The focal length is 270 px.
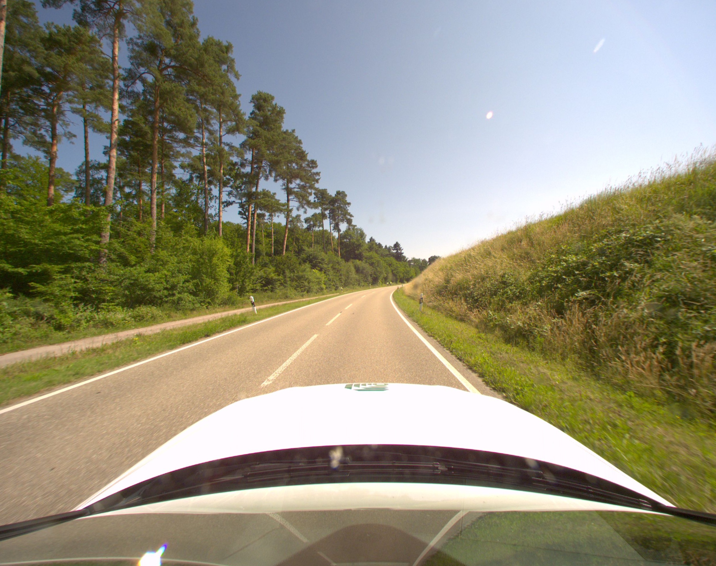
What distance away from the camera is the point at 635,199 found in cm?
860

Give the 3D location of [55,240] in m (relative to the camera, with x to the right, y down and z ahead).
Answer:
(-15.94, -2.11, 13.92)

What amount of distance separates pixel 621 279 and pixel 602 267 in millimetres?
649

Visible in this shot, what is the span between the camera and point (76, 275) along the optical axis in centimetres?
1359

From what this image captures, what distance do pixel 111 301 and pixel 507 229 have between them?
24019mm

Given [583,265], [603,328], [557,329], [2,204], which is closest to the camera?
[603,328]

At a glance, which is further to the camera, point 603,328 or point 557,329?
point 557,329

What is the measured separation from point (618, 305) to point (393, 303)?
14785 millimetres

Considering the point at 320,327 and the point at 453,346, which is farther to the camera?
the point at 320,327

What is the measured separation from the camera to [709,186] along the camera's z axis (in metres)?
6.35

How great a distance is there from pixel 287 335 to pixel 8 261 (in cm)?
1365

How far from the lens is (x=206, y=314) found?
735 inches

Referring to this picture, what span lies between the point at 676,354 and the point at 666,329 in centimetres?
76

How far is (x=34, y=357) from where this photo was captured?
7.55 meters

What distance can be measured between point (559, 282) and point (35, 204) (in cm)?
2027

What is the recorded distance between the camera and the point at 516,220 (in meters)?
16.0

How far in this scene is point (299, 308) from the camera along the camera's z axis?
16687mm

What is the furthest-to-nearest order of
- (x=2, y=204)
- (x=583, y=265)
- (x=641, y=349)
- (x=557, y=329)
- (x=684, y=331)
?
1. (x=2, y=204)
2. (x=583, y=265)
3. (x=557, y=329)
4. (x=641, y=349)
5. (x=684, y=331)

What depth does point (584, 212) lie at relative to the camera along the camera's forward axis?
10475 mm

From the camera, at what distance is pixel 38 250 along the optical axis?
37.5ft

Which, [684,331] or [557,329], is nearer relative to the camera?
[684,331]

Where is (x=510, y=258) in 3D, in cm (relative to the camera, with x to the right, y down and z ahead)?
(671, -101, 1214)

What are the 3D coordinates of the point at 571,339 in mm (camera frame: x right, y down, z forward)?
(4116, 1135, 5301)
